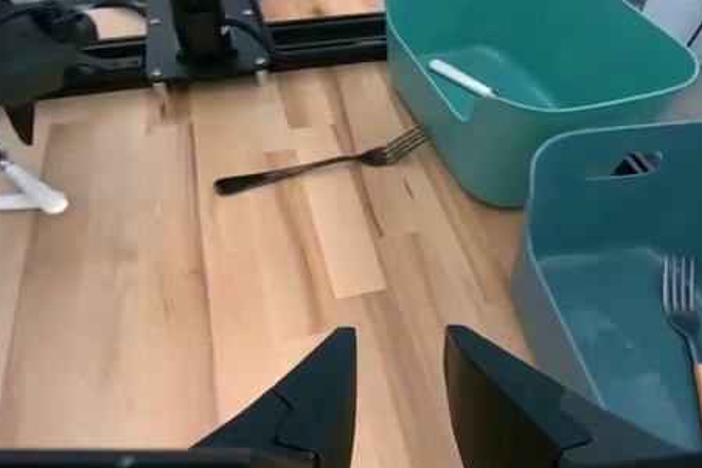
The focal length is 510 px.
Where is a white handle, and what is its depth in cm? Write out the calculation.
Location: (53, 201)
Edge pixels: (5, 172), (65, 209)
Size in the image = √((65 - 5)² + (209 - 172)²) = 70 px
Actual size ≈ 5.8 cm
Depth = focal length × actual size / size in the image = 510 × 5.8 / 70 = 42.3 cm
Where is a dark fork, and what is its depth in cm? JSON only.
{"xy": [387, 154], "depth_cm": 47.7}
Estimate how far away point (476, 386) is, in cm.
8.4
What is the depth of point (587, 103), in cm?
49.2
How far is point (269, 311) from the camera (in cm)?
37.2
